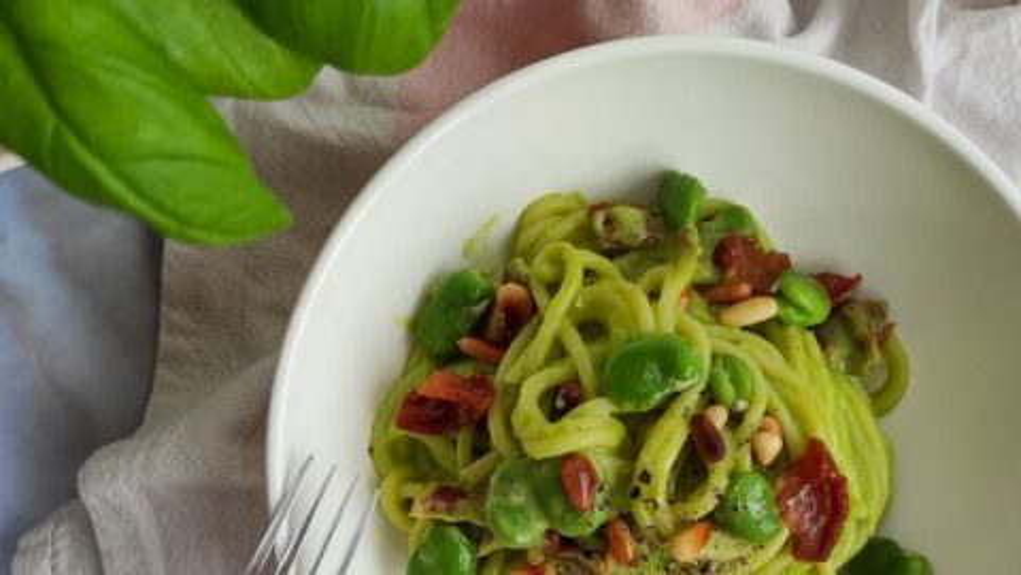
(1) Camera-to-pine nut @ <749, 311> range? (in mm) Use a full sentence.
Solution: Measured from the camera, the pine nut @ <749, 311> is 480 millimeters away.
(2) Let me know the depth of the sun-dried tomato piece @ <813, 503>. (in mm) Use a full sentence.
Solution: The picture puts the sun-dried tomato piece @ <813, 503> at a depth of 469 millimeters.
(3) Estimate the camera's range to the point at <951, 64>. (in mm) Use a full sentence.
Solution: Measured from the camera, the point at <951, 64> is 518 millimeters away.
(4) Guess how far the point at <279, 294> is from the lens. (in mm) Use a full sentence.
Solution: The depth at the point at <279, 294> is 528 millimeters.
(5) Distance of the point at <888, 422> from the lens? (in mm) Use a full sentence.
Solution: The distance from the camera to the point at <888, 422> comes out to 501 millimeters.
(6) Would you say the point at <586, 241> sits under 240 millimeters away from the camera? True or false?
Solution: False
